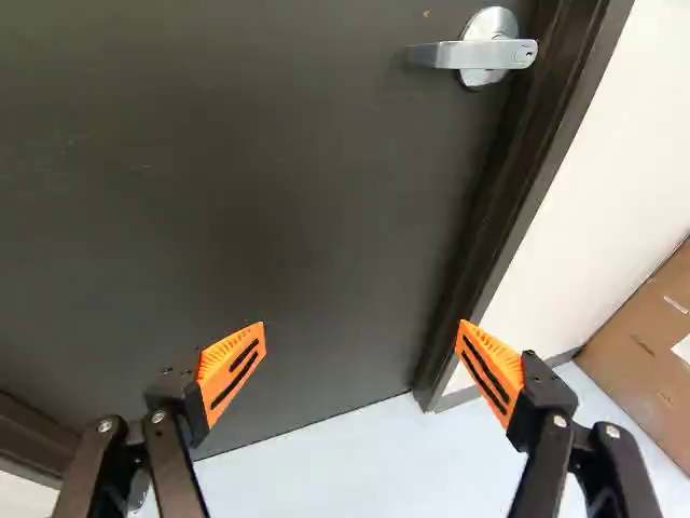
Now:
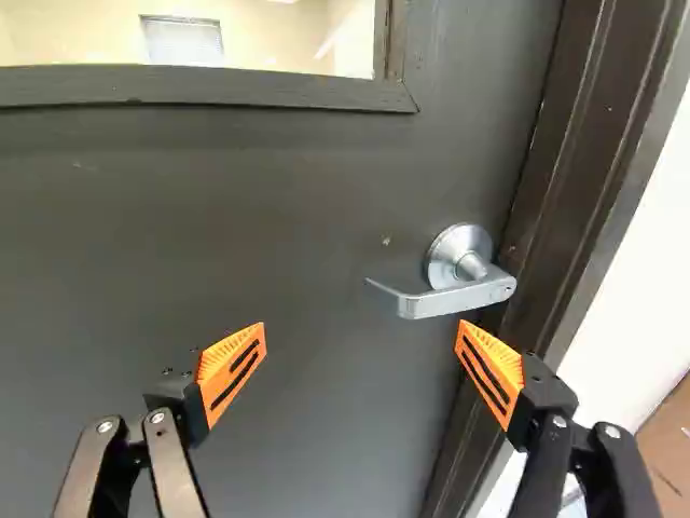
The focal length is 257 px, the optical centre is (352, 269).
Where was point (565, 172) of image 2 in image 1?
out of view
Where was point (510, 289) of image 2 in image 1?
[531, 55]
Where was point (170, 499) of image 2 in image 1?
on the gripper
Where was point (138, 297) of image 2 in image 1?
[219, 31]
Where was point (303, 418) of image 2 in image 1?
[341, 210]
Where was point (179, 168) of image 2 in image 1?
out of view
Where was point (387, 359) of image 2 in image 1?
[413, 161]
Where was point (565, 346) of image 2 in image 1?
[570, 136]
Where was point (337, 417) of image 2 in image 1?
[368, 216]
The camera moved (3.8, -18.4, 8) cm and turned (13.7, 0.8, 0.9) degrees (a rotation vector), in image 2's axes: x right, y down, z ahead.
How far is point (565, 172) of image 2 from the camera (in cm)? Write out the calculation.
In image 1: out of view, so can't triangulate
Estimated depth ≈ 23.6 cm
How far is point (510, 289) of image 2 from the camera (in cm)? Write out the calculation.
In image 1: (531, 55)
Lens distortion: too large to triangulate
Estimated depth ≈ 24.2 cm
